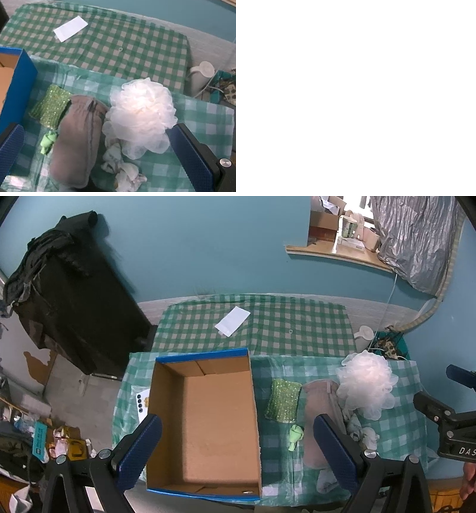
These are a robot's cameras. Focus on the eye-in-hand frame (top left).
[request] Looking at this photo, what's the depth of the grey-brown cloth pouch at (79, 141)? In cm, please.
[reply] 35.4 centimeters, roughly.
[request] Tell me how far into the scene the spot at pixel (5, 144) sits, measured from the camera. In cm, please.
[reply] Estimated at 8.0 centimeters.
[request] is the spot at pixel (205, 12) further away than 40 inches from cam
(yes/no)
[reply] no
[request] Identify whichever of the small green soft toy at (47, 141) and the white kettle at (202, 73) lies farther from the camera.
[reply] That's the white kettle.
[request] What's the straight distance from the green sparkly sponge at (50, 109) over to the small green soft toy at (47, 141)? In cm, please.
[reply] My estimate is 8.5 centimeters.
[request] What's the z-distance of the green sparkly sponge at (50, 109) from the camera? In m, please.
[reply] Approximately 0.410 meters.
